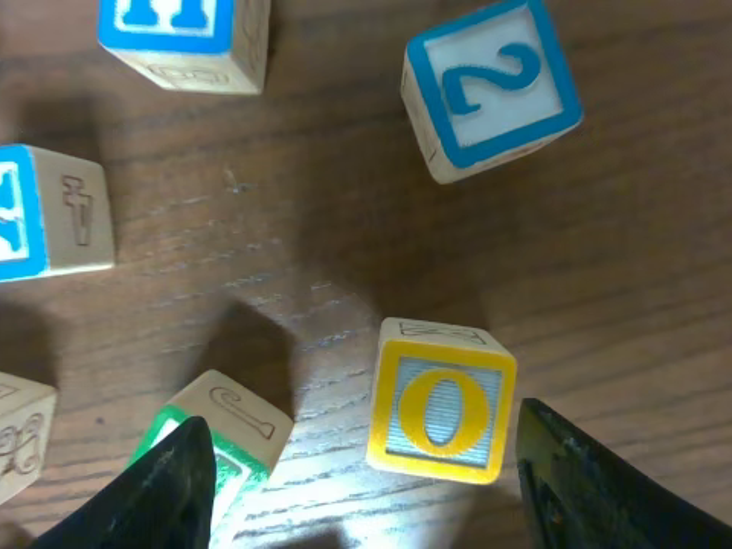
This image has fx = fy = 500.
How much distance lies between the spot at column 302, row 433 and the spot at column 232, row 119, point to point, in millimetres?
Close to 92 mm.
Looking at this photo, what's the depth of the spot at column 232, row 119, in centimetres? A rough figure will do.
About 14 cm.
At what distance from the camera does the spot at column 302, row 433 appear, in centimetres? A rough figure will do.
14 cm.
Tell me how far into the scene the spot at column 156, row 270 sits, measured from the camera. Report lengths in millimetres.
Estimated at 141 mm.
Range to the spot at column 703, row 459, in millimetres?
140 mm from the camera.
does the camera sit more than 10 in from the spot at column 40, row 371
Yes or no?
No
